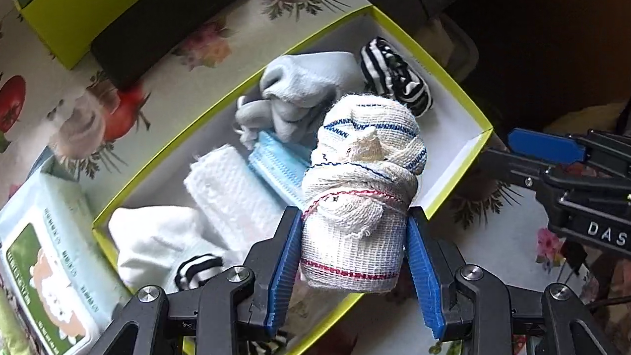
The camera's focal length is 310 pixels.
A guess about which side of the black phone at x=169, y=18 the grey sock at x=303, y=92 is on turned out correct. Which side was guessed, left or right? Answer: right
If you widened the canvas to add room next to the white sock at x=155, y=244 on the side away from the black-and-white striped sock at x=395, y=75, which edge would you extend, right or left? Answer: left
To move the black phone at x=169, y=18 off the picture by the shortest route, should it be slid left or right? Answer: left
